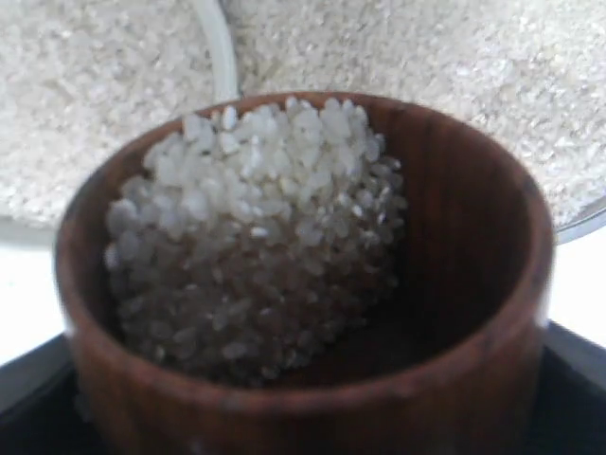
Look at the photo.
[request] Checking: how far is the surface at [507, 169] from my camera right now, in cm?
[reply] Around 8.3 centimeters.
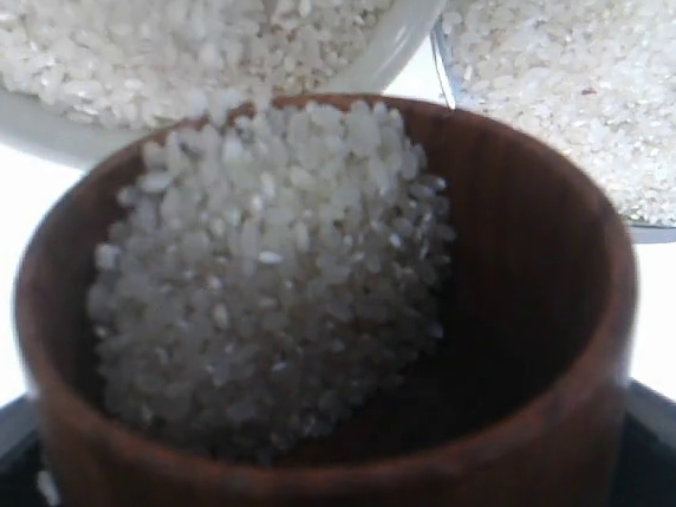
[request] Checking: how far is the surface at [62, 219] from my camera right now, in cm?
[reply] Around 8.3 centimeters.
